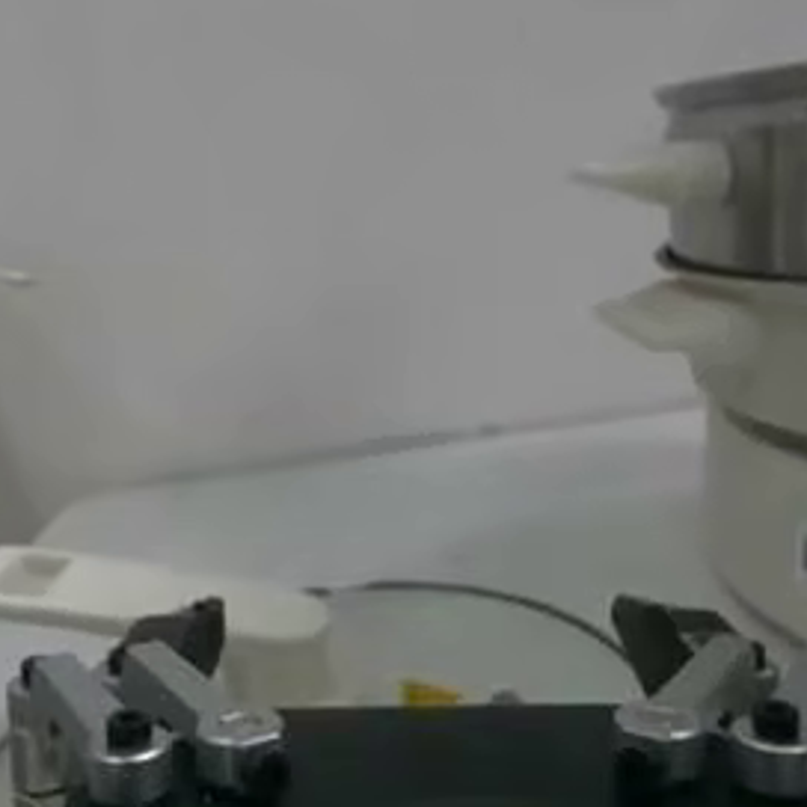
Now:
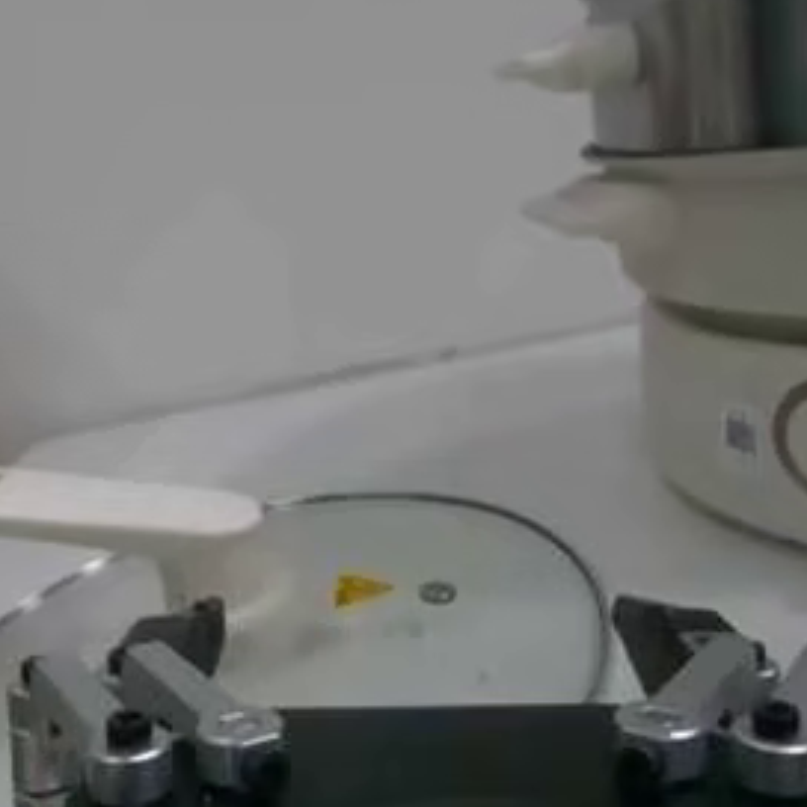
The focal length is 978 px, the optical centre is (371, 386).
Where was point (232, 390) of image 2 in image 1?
[272, 458]
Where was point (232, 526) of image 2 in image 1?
[304, 631]
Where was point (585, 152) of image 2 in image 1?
[659, 256]
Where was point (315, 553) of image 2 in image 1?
[375, 648]
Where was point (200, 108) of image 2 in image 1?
[255, 179]
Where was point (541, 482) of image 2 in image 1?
[595, 580]
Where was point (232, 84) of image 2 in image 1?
[289, 158]
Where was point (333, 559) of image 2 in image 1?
[395, 657]
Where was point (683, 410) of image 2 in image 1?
[755, 527]
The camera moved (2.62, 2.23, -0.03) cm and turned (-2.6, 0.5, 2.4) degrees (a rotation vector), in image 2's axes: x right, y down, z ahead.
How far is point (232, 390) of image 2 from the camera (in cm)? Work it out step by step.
In image 1: (272, 458)
Lens distortion: small
Corrected for the turn = (272, 458) rotated by (2.6, -0.5, -2.4) degrees = (266, 418)
Shift in x = 266 - 232 = 34 px
Pixels from centre = 266 - 371 = -105 px
Depth = (focal length * move right - pixels from centre * move ahead) / shift = (978 * 2.62 - (-105) * (-0.03)) / 34 = (2562.36 - 3.15) / 34 = 2559.21 / 34 = 75.3 cm
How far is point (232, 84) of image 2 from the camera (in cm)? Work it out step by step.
In image 1: (289, 158)
Lens distortion: small
Corrected for the turn = (289, 158) rotated by (2.6, -0.5, -2.4) degrees = (269, 114)
Shift in x = 269 - 232 = 37 px
Pixels from centre = 269 - 371 = -102 px
Depth = (focal length * move right - pixels from centre * move ahead) / shift = (978 * 2.62 - (-102) * (-0.03)) / 37 = (2562.36 - 3.06) / 37 = 2559.3 / 37 = 69.2 cm
